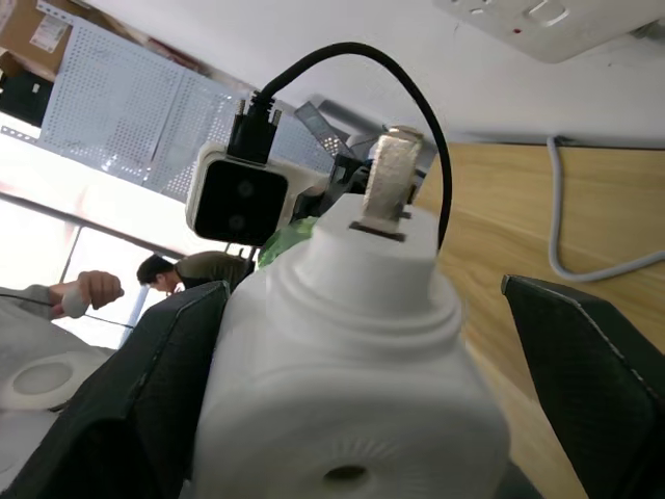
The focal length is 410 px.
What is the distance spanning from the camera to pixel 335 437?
0.066 metres

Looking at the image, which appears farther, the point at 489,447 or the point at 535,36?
the point at 535,36

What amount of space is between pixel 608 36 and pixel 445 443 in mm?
218

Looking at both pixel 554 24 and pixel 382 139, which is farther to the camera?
pixel 554 24

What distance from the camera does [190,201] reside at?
20.4 centimetres

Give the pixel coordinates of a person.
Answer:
[170,272]

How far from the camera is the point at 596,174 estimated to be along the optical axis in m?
0.377

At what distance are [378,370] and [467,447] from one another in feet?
0.069

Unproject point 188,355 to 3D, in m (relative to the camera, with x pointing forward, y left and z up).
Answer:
(0.071, 0.025, -0.018)

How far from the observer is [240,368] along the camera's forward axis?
0.070m

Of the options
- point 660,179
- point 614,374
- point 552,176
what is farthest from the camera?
point 552,176

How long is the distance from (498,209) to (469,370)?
1.526ft

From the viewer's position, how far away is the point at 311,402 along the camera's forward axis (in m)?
0.063

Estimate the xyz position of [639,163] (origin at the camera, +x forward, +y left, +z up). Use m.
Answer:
(0.340, -0.262, 0.075)

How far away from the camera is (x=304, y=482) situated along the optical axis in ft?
0.232

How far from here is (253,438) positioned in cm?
6.5

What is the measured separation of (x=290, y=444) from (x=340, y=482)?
1.5cm

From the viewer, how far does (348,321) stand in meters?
0.069
